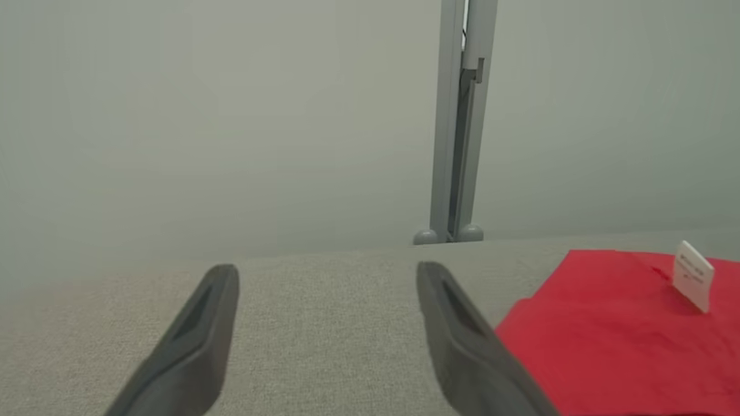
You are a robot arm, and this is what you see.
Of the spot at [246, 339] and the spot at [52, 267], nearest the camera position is the spot at [246, 339].
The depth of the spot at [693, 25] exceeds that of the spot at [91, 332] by 321 mm.
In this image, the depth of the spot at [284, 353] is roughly 295 mm.
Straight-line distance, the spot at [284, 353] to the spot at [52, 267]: 669 mm.
